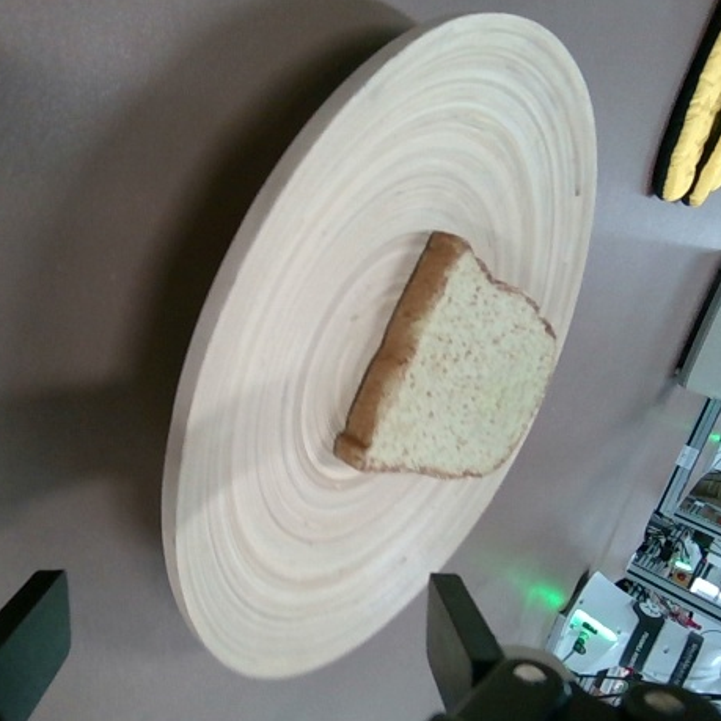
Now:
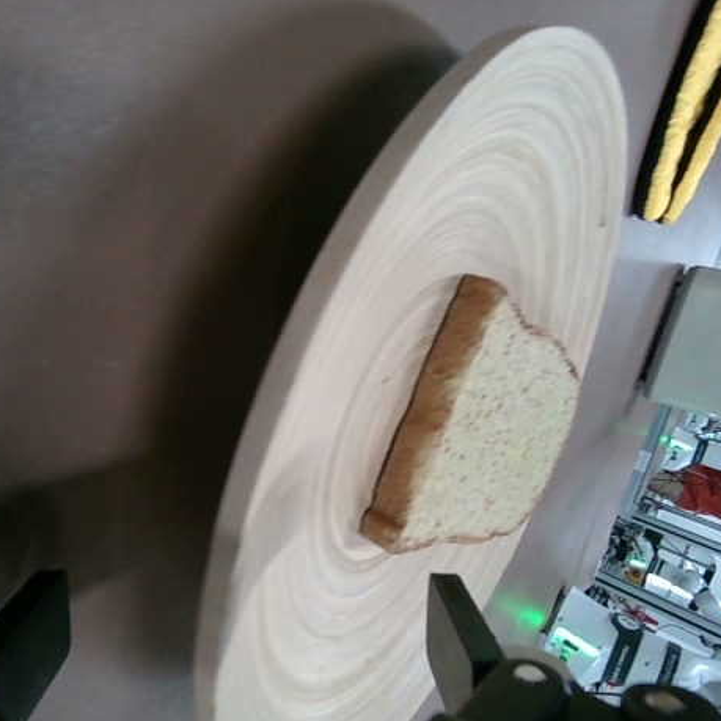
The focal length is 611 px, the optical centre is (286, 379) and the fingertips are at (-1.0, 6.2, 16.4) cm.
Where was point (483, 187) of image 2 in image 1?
[444, 152]
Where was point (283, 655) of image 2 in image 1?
[254, 540]
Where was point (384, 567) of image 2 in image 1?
[359, 491]
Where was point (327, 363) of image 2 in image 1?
[283, 288]
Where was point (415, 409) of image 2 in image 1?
[386, 347]
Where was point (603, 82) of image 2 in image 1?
[558, 61]
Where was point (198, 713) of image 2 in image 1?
[169, 574]
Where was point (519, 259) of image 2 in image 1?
[493, 222]
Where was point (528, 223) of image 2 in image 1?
[499, 189]
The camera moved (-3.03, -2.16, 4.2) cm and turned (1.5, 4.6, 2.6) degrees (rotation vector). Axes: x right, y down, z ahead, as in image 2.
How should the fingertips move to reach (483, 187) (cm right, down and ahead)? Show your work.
In image 1: (444, 152)
Lens distortion: small
With the camera's turn undone = (444, 152) rotated by (-1.5, -4.6, -2.6) degrees = (382, 168)
Disparity in x = 382 - 483 = -101 px
Pixels from centre = 382 - 286 = 96 px
Depth = (focal length · move right - pixels from centre · move ahead) / disparity = (611 · (-3.03) - 96 · 4.2) / (-101) = (-1851.33 - 403.2) / (-101) = -2254.53 / (-101) = 22.3 cm
Right of the camera = (x - centre x) · depth / focal length = (483 - 286) · 22.3 / 611 = 7.2 cm
Down from the camera = (y - centre y) · depth / focal length = (187 - 379) · 22.3 / 611 = -7.0 cm
From the fingertips = (right, down, depth) - fingertips = (7.2, -7.0, 22.3) - (-1.0, 6.2, 16.4) = (8.2, -13.2, 5.9) cm
If I closed now, would that point be between the fingertips? no
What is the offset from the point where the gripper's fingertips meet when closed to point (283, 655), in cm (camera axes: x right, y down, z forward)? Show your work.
In image 1: (254, 540)
Lens distortion: small
With the camera's turn undone = (254, 540) rotated by (-1.5, -4.6, -2.6) degrees = (212, 561)
Disparity in y = 561 - 655 = -94 px
Pixels from centre = 561 - 379 = 182 px
Depth = (focal length · move down - pixels from centre · move ahead) / disparity = (611 · (-2.16) - 182 · 4.2) / (-94) = (-1319.76 - 764.4) / (-94) = -2084.16 / (-94) = 22.2 cm
Right of the camera = (x - centre x) · depth / focal length = (283 - 286) · 22.2 / 611 = -0.1 cm
Down from the camera = (y - centre y) · depth / focal length = (655 - 379) · 22.2 / 611 = 10.0 cm
From the fingertips = (right, down, depth) - fingertips = (-0.1, 10.0, 22.2) - (-1.0, 6.2, 16.4) = (0.9, 3.8, 5.8) cm
If I closed now, would that point be between the fingertips? no
